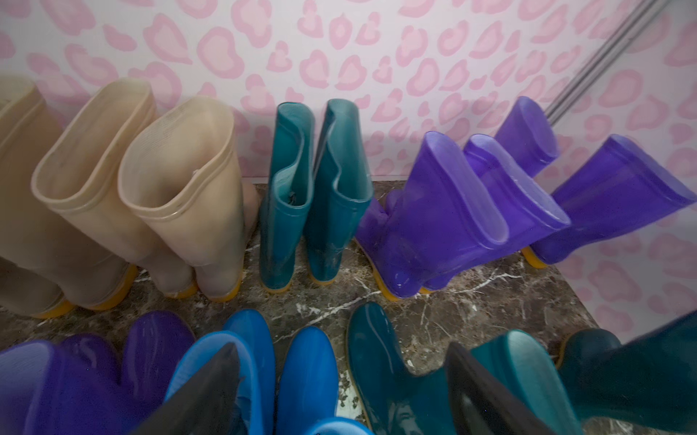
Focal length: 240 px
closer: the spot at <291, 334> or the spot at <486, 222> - The spot at <486, 222>
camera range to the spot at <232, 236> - 31.2 centimeters
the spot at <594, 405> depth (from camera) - 35.3 centimeters
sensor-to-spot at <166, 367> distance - 31.1 centimeters
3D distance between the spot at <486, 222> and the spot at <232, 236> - 29.9 centimeters
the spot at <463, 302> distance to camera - 51.0 centimeters
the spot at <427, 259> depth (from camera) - 35.2 centimeters
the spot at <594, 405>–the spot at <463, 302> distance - 21.3 centimeters
